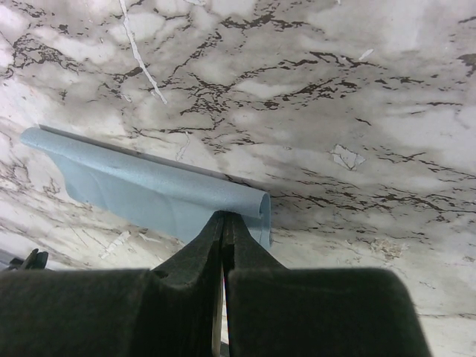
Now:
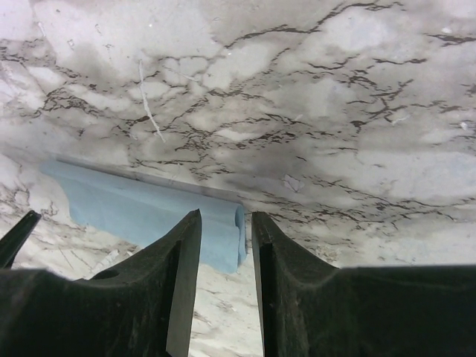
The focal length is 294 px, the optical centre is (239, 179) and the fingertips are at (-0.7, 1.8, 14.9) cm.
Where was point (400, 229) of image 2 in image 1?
out of view
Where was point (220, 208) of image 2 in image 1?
[242, 198]
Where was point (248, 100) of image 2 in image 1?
[282, 30]
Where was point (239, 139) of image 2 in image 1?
[269, 95]
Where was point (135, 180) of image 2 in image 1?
[134, 155]
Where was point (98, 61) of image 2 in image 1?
out of view
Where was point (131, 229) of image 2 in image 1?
[136, 212]
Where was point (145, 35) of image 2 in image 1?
out of view
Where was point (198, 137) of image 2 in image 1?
[211, 95]
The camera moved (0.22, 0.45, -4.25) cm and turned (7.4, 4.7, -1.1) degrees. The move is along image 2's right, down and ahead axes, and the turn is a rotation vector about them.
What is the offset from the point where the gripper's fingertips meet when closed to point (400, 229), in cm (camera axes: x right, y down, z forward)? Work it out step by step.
In image 1: out of view, so can't triangulate
Depth ≈ 14.2 cm
Right of the camera = (x − centre x) × depth ÷ focal length = (400 − 239) × 14.2 ÷ 294 = 7.8 cm
Down from the camera = (y − centre y) × depth ÷ focal length = (229 − 179) × 14.2 ÷ 294 = 2.4 cm
From the fingertips = (right, down, depth) − fingertips = (7.8, 2.4, 14.2) − (-0.7, 1.8, 14.9) = (8.5, 0.6, -0.7) cm
Between the fingers? no
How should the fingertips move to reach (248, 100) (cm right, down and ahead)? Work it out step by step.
In image 1: (282, 30)
Lens distortion: small
Corrected for the turn = (282, 30) rotated by (-7.4, -4.7, 1.1) degrees = (258, 77)
Parallax in y = 77 − 100 = -23 px
Pixels from centre = 77 − 179 = -102 px
Depth = (focal length × move down − pixels from centre × move ahead) ÷ parallax = (294 × 0.45 − (-102) × (-4.25)) ÷ (-23) = (132.3 − 433.5) ÷ (-23) = -301.2 ÷ (-23) = 13.1 cm
Right of the camera = (x − centre x) × depth ÷ focal length = (248 − 239) × 13.1 ÷ 294 = 0.4 cm
Down from the camera = (y − centre y) × depth ÷ focal length = (100 − 179) × 13.1 ÷ 294 = -3.5 cm
From the fingertips = (right, down, depth) − fingertips = (0.4, -3.5, 13.1) − (-0.7, 1.8, 14.9) = (1.1, -5.3, -1.8) cm
Between the fingers? no
